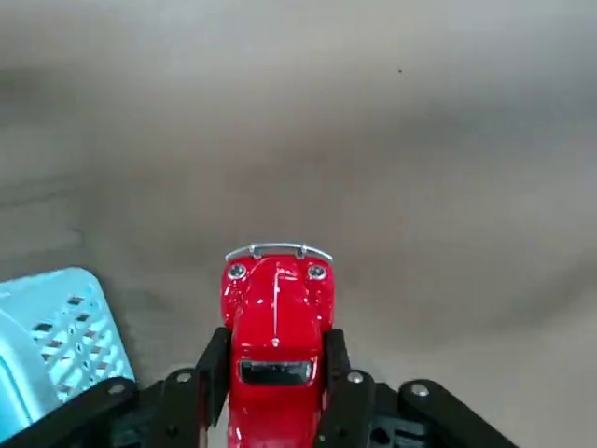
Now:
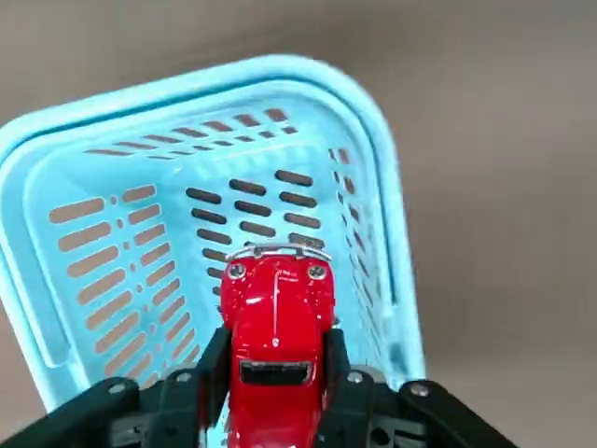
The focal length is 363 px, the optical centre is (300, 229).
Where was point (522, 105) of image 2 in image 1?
[253, 240]
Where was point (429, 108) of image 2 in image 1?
[179, 244]
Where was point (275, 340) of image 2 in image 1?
moved
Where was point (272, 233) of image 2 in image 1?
[63, 346]
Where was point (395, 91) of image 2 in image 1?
[150, 231]
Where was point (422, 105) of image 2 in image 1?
[173, 242]
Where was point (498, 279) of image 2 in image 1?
hidden
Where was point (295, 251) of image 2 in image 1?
moved
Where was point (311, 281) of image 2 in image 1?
moved
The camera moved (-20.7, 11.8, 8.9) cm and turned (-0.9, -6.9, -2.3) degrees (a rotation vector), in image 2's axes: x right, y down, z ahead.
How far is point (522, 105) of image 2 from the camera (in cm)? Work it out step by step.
Same point in image 1: (253, 240)
Lens distortion: small
Without the rotation = (253, 240) rotated by (0.9, 6.9, 2.3) degrees = (297, 233)
Shift in x = 297 - 522 = -225 px
Pixels from centre = 297 - 300 = -3 px
Depth = (focal length * move right - pixels from centre * move ahead) / shift = (363 * (-20.7) - (-3) * 8.9) / (-225) = (-7514.1 - (-26.7)) / (-225) = -7487.4 / (-225) = 33.3 cm
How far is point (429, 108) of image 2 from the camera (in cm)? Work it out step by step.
Same point in image 1: (179, 244)
Lens distortion: small
Without the rotation = (179, 244) rotated by (0.9, 6.9, 2.3) degrees = (226, 234)
Shift in x = 226 - 429 = -203 px
Pixels from centre = 226 - 300 = -74 px
Depth = (focal length * move right - pixels from centre * move ahead) / shift = (363 * (-20.7) - (-74) * 8.9) / (-203) = (-7514.1 - (-658.6)) / (-203) = -6855.5 / (-203) = 33.8 cm
